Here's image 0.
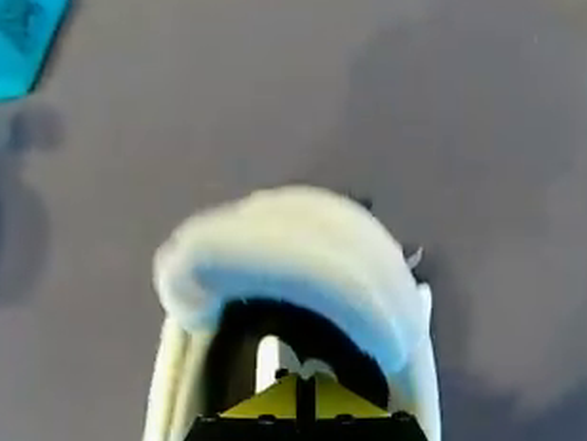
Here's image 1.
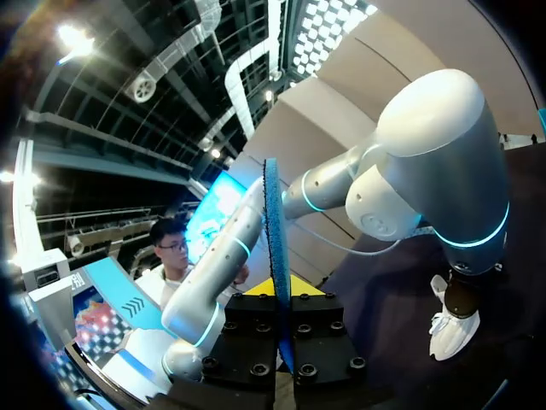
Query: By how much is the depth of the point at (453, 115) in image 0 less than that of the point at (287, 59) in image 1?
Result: 194.5 inches
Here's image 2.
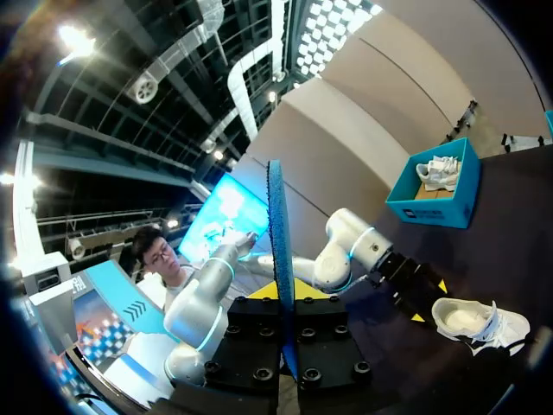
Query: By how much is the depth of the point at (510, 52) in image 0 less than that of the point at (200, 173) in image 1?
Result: 273.6 inches
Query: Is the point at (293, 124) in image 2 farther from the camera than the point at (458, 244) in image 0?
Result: yes
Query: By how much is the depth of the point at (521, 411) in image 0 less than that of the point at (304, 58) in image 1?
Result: 171.6 inches
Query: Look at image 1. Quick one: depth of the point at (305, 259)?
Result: approx. 79.8 inches
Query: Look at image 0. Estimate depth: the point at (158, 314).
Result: approx. 6.9 inches
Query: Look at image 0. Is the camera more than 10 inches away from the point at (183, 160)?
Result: no
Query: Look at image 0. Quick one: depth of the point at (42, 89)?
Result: approx. 8.4 inches
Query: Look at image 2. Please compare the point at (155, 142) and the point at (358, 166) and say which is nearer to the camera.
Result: the point at (358, 166)
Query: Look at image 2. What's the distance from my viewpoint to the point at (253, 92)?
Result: approx. 238.2 inches
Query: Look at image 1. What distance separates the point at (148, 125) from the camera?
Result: approx. 156.9 inches
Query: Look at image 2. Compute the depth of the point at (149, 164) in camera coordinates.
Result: approx. 199.9 inches
